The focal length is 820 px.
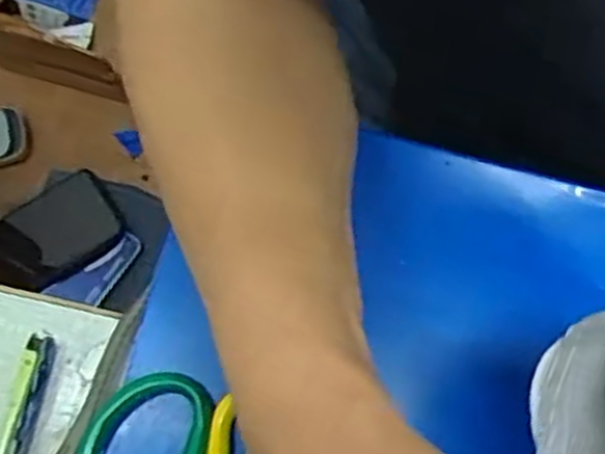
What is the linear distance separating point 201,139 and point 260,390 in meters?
0.10

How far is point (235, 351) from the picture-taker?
247 mm

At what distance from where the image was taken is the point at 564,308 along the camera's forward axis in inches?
15.46

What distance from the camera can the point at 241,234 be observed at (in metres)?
0.26

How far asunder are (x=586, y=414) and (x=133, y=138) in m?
0.64

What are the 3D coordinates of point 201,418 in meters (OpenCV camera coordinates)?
(-0.043, 0.083, 0.359)

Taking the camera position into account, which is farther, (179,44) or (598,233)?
(598,233)

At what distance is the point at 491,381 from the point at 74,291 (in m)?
0.52

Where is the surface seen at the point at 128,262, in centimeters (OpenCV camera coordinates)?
(-16.6, 3.4, 80.1)

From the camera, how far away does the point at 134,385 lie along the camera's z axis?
36.2 cm

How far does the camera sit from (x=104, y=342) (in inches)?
15.92

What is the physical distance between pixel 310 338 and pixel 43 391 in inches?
8.20

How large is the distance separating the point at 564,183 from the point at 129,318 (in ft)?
0.73

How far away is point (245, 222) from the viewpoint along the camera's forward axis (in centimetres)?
26.2

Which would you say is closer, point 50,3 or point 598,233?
point 598,233

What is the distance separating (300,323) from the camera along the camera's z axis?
0.23m

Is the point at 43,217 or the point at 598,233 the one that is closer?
the point at 598,233

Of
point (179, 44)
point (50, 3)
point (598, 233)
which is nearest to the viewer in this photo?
point (179, 44)

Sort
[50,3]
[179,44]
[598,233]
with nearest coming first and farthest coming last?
[179,44] → [598,233] → [50,3]

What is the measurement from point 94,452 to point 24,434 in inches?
1.91

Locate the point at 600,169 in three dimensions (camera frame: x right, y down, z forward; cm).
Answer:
(14.6, -2.8, 39.3)

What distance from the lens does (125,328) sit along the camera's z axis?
0.40 metres

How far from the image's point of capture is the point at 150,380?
363 millimetres
